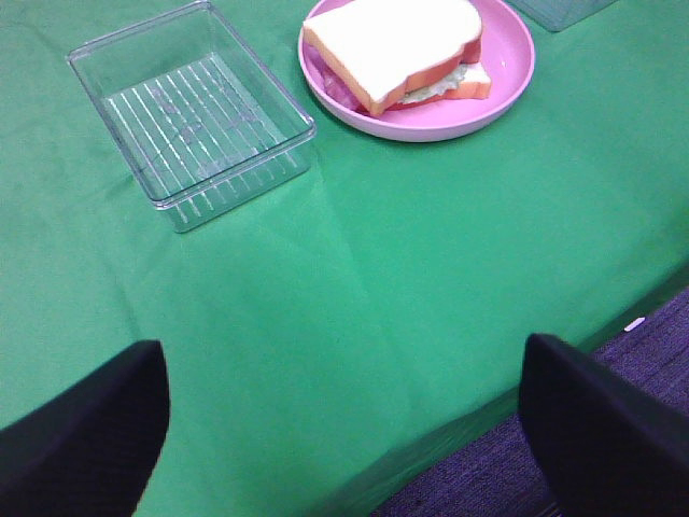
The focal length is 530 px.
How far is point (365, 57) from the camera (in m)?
0.457
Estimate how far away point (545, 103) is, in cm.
48.2
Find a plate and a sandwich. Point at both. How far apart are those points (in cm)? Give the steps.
Plate: at (431, 117), depth ≈ 46.6 cm
Sandwich: at (398, 44), depth ≈ 46.4 cm
Gap in the image plane ≈ 6.9 cm
Depth gap = 46.6 - 46.4 = 0.2 cm
Straight-line distance = sqrt(gap in the image plane^2 + depth gap^2) = sqrt(6.9^2 + 0.2^2) = 6.9 cm
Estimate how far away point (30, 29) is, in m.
0.539
